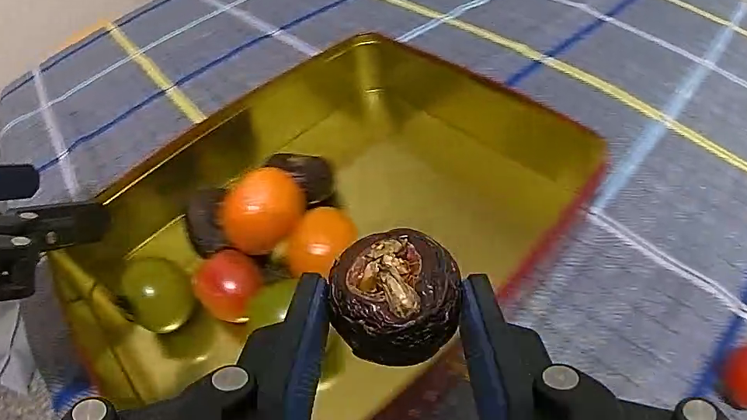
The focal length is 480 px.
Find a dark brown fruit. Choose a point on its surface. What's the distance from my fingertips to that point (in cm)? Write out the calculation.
Where the fingertips would meet: at (395, 296), depth: about 12.9 cm
Dark brown fruit: at (393, 282), depth: about 10.7 cm
Ahead = object depth - fingertip depth = 10.7 - 12.9 = -2.2 cm
Right of the fingertips: about -0.1 cm
Down from the fingertips: about -1.0 cm
Straight-line distance = sqrt(ahead^2 + right^2 + down^2) = sqrt((-2.2)^2 + (-0.1)^2 + (-1.0)^2) = 2.4 cm
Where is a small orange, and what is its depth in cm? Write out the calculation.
Position in the image: (259, 212)
Opposite edges: (229, 240), (293, 179)
Span in the image = sqrt((293 - 229)^2 + (240 - 179)^2) = 88 px
Physical span: about 4.0 cm
Distance = focal length * physical span / span in the image = 480 * 4.0 / 88 = 21.8 cm
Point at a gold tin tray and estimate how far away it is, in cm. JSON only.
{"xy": [432, 148], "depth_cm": 28.6}
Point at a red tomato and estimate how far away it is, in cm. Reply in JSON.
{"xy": [229, 278], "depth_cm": 20.0}
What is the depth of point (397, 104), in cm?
31.6
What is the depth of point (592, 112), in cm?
30.2
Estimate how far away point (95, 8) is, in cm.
137.3
